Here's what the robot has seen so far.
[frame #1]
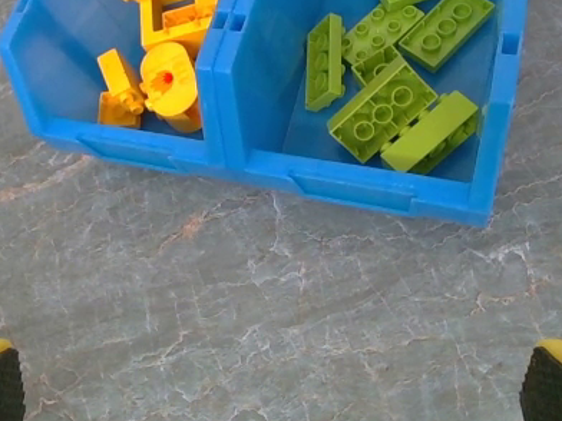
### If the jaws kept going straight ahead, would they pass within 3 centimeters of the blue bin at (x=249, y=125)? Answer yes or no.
No

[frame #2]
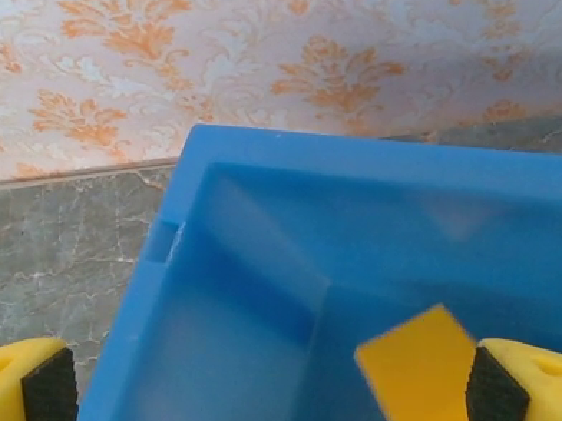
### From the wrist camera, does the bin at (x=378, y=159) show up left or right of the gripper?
Right

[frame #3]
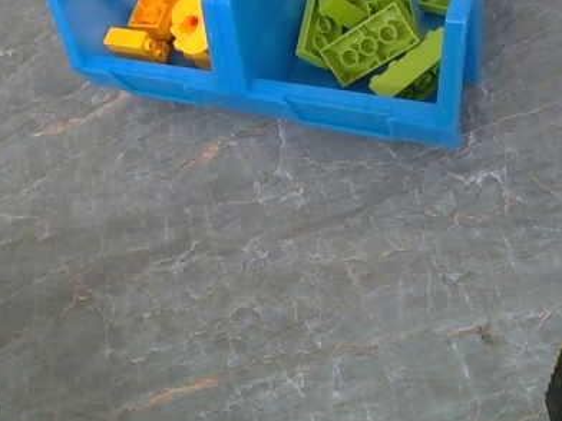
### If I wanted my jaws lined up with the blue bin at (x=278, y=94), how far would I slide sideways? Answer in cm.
0.6 centimeters right

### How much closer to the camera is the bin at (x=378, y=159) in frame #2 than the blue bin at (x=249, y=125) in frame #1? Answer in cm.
19.9 centimeters

